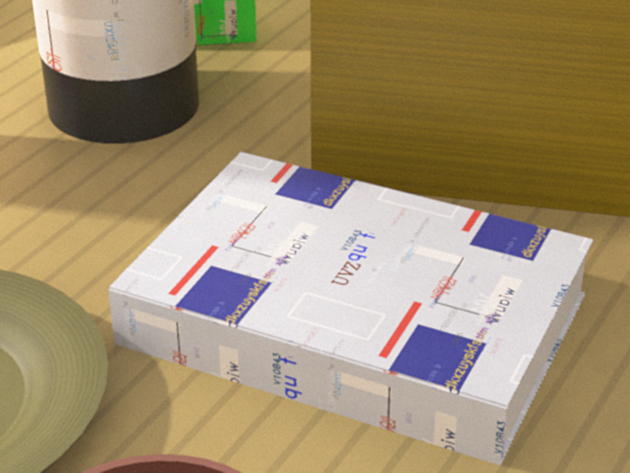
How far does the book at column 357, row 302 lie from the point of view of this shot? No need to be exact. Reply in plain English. Measured from the camera, the book at column 357, row 302 is 23 inches away.
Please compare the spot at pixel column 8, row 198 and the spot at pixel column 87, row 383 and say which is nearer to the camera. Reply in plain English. Between the spot at pixel column 87, row 383 and the spot at pixel column 8, row 198, the nearer to the camera turns out to be the spot at pixel column 87, row 383.
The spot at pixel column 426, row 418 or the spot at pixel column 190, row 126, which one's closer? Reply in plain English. The nearer to the camera, of the spot at pixel column 190, row 126 and the spot at pixel column 426, row 418, is the spot at pixel column 426, row 418.
